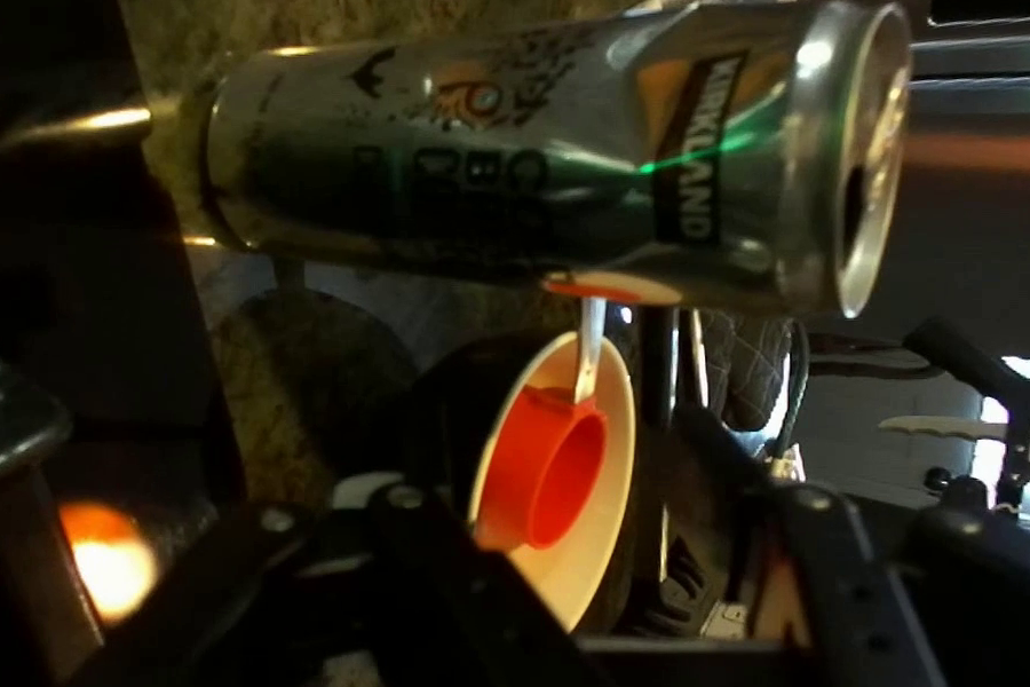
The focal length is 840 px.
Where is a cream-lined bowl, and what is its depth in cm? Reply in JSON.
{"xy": [572, 577], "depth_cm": 30.3}
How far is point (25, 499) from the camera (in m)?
0.163
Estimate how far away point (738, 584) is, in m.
0.139
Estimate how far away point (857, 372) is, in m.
2.214
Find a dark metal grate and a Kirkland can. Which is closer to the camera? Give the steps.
Dark metal grate: pixel (0, 409), depth ≈ 14.0 cm
Kirkland can: pixel (486, 168), depth ≈ 16.6 cm
Comparison: 14.0 < 16.6
Closer: dark metal grate
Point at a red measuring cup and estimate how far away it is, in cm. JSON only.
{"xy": [515, 466], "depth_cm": 26.7}
